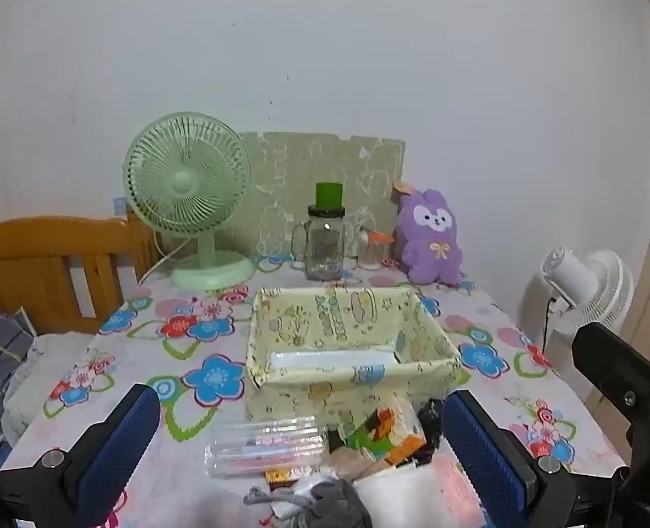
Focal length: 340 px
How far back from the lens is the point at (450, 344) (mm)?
Around 306 mm
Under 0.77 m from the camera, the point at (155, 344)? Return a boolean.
True
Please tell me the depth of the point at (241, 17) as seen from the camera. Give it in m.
Around 0.577 m
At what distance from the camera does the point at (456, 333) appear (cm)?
Around 50.4 cm
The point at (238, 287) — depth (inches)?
Around 24.2 in
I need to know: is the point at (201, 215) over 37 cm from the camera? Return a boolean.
True
